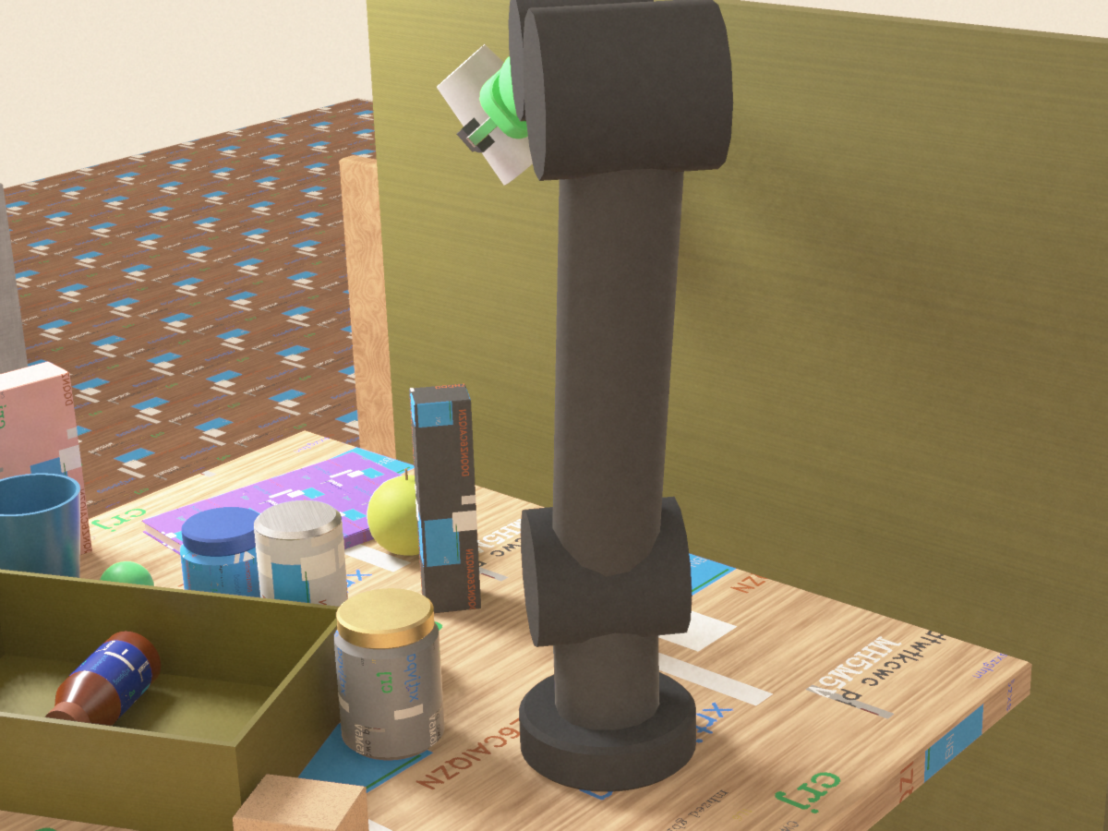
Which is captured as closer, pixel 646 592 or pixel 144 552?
pixel 646 592

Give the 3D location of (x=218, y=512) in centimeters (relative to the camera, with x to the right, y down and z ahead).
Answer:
(-26.5, 7.7, 154.4)

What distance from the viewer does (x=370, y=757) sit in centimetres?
137.4

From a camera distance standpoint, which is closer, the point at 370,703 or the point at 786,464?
the point at 370,703

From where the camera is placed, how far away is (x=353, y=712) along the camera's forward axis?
136.2cm

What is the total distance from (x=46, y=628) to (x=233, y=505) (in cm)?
28.7

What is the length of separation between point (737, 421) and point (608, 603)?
0.515 metres

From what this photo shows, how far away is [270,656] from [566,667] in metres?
0.256

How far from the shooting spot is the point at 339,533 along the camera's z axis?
4.809ft

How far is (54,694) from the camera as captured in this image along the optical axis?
1.469 meters

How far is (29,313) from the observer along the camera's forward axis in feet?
17.447

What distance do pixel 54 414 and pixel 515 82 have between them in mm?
492

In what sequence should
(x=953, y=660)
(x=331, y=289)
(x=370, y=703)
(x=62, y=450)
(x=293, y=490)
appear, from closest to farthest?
(x=370, y=703) < (x=953, y=660) < (x=62, y=450) < (x=293, y=490) < (x=331, y=289)

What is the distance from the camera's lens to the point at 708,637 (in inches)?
60.17

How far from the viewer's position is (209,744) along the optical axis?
4.123ft

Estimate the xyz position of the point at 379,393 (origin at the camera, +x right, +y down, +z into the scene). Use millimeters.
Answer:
(-287, -36, 3223)

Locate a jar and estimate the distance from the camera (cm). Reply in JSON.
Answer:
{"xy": [389, 674], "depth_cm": 134.1}

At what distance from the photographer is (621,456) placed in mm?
1219
